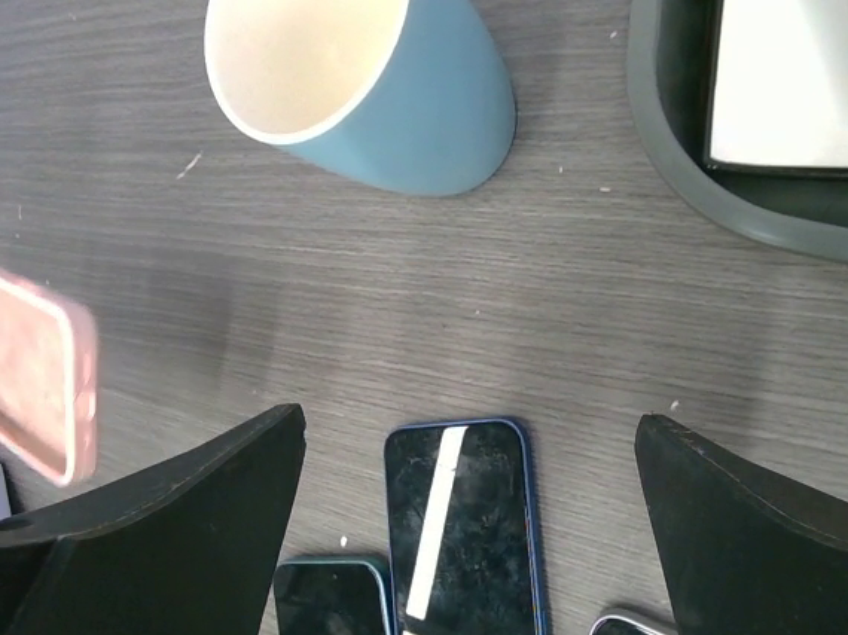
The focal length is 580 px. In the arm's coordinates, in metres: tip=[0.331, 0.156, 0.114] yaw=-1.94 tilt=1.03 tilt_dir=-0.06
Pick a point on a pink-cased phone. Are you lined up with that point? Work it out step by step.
Pink-cased phone: at (48, 330)
Spot straight below the gripper: (580, 418)
Offset right in the image ≈ -0.193 m
Offset up in the image ≈ 0.033 m
Image right, in the arm's axes = (cos(yaw), sin(yaw)) = (cos(-1.94), sin(-1.94)) = (-0.361, -0.933)
Image up, in the arm's axes = (-sin(yaw), cos(yaw)) = (0.933, -0.361)
Move = offset right * image right + offset up * image up = -0.193 * (-0.361, -0.933) + 0.033 * (0.933, -0.361) = (0.100, 0.168) m
New position = tip + move = (0.331, 0.156) + (0.100, 0.168) = (0.431, 0.324) m
Length of the move = sqrt(0.100^2 + 0.168^2) = 0.196 m
Lined up (within 0.02 m)? 0.196 >= 0.02, so no
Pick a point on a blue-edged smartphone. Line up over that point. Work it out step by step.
Blue-edged smartphone: at (461, 494)
Spot straight below the gripper: (580, 418)
Offset right in the image ≈ -0.051 m
Offset up in the image ≈ -0.034 m
Image right, in the arm's axes = (cos(yaw), sin(yaw)) = (cos(-1.94), sin(-1.94)) = (-0.361, -0.933)
Image up, in the arm's axes = (-sin(yaw), cos(yaw)) = (0.933, -0.361)
Move = offset right * image right + offset up * image up = -0.051 * (-0.361, -0.933) + (-0.034) * (0.933, -0.361) = (-0.013, 0.060) m
New position = tip + move = (0.331, 0.156) + (-0.013, 0.060) = (0.318, 0.216) m
Length of the move = sqrt((-0.013)^2 + 0.060^2) = 0.061 m
Lined up already (within 0.02 m)? 0.061 >= 0.02, so no
